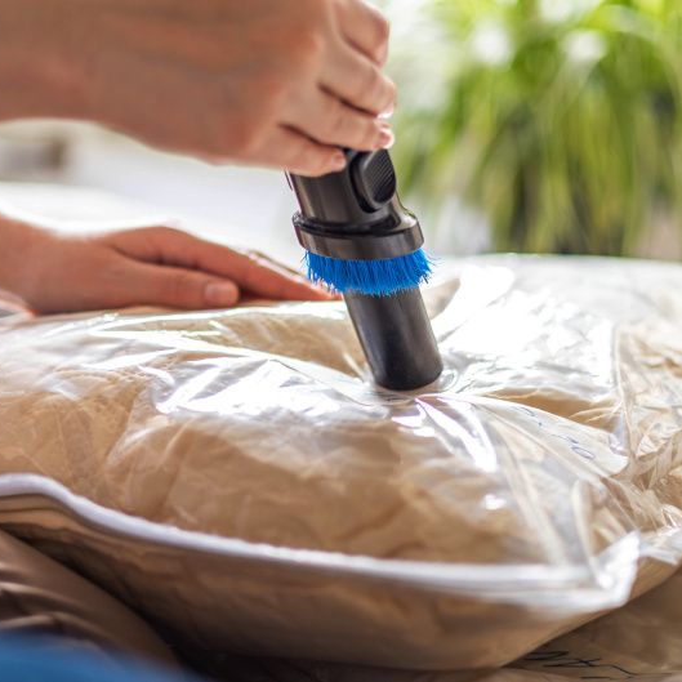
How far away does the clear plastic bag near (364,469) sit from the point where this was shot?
32.1 inches
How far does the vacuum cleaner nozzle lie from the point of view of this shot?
34.3 inches
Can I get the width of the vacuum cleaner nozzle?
2.3 inches
